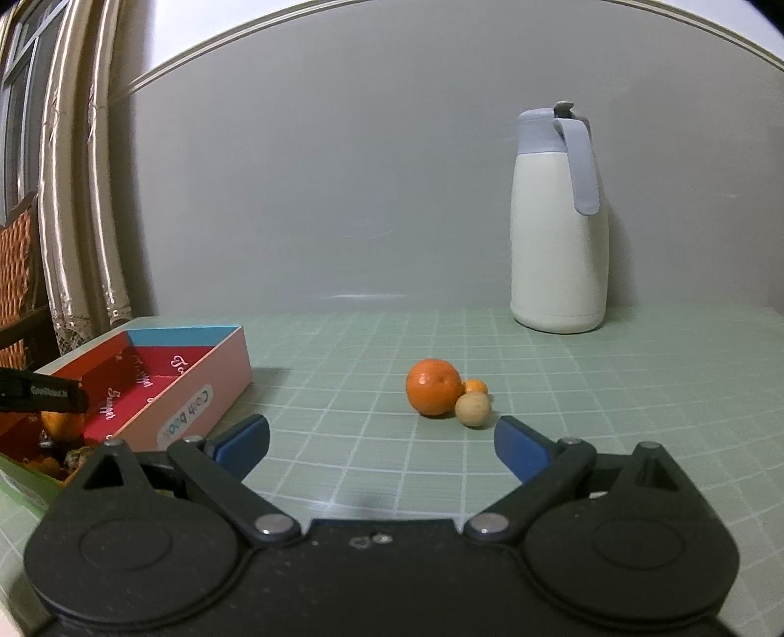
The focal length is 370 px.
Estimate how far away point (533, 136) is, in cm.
35.7
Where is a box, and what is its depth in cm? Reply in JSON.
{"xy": [145, 368], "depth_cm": 37.4}
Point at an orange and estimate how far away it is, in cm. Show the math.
Position in the image: (434, 385)
Opposite edges: (405, 387), (462, 387)
Span in pixels = 462 − 405 = 57 px
Actual span ≈ 4.3 cm
Distance = focal length × actual span ÷ span in pixels = 370 × 4.3 ÷ 57 = 27.9 cm
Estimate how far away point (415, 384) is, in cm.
26.9
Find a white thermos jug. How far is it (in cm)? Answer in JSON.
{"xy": [559, 220], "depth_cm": 36.2}
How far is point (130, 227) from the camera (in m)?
0.674
